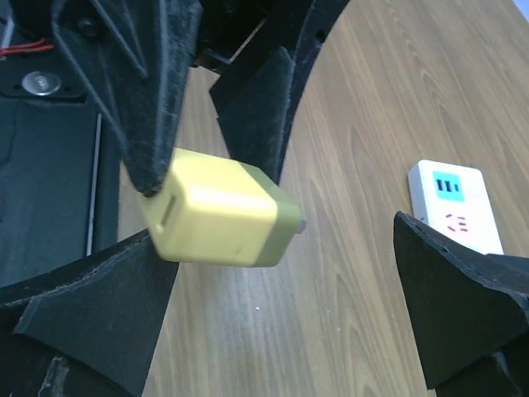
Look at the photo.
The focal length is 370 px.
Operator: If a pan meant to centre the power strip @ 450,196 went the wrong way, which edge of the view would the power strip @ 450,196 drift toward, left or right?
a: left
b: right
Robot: b
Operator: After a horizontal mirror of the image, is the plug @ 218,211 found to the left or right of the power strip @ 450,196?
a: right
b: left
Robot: a
